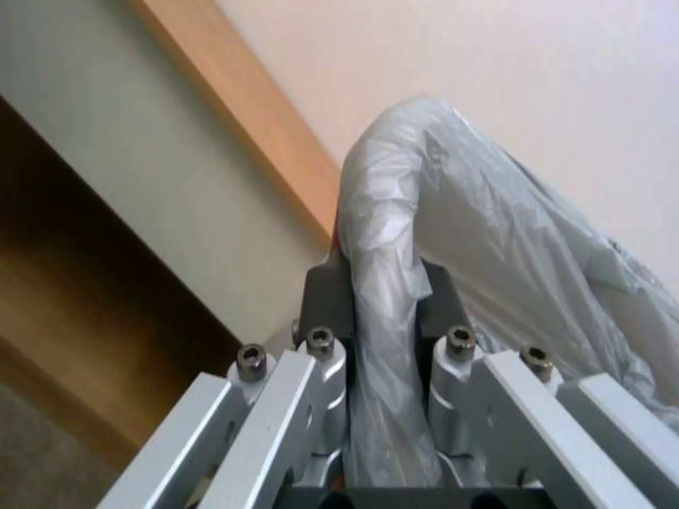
### Depth check: is pixel <404, 168> in front of pixel <160, 207> from the camera's point of view?
A. No
B. Yes
B.

### Estimate how far from the lens pixel <402, 42> is.
A. 63.5 centimetres
B. 37.3 centimetres
A.

### Next: pixel <96, 447> or pixel <77, 259>, which is closer to the camera?
A. pixel <96, 447>
B. pixel <77, 259>
A.

### Compute the depth of pixel <126, 372> in camera coordinates.
A. 24.7 centimetres
B. 52.9 centimetres
C. 11.5 centimetres
D. 5.4 centimetres
B.

### Can you tell how far pixel <22, 386> is from the camera?
A. 25.7 centimetres
B. 45.4 centimetres
B.

### Estimate how far pixel <404, 168> lies from pixel <126, 372> in the physical scene.
A. 57.0 centimetres
B. 40.6 centimetres
A.

